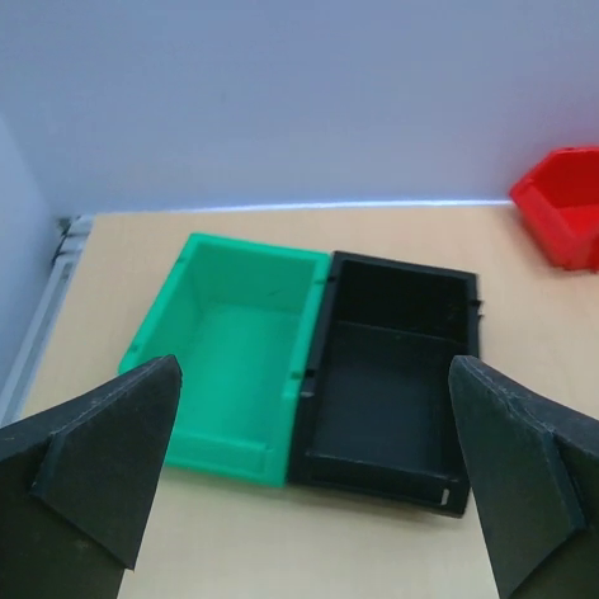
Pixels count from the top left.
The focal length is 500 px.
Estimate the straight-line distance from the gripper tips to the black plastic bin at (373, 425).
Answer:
0.251 metres
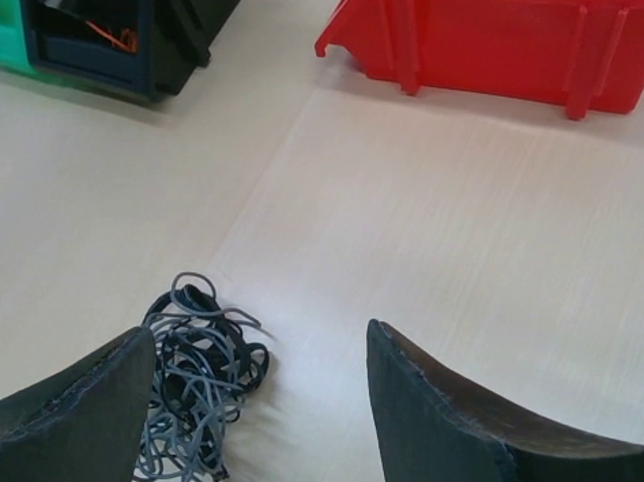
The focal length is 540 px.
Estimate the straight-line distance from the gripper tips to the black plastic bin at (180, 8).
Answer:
0.272 metres
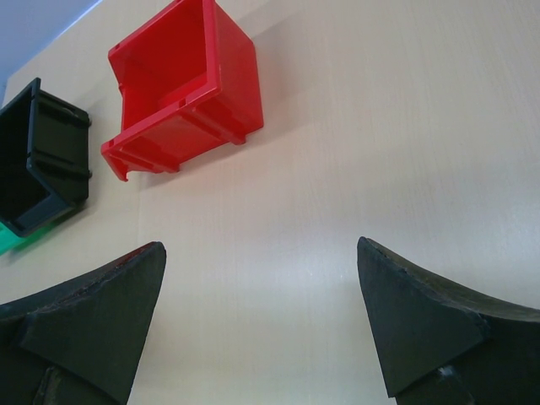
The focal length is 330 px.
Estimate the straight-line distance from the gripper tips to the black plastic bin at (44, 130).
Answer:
0.406 metres
